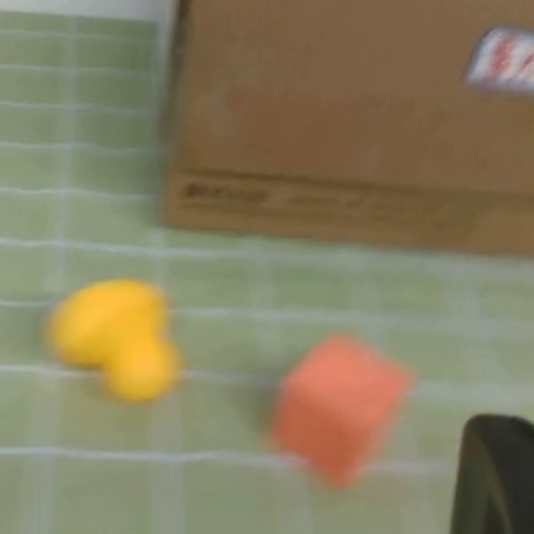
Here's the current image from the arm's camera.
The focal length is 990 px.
1. Could you tell me whether the pink cube would fit into a gap 3 inches wide?
A. No B. Yes
B.
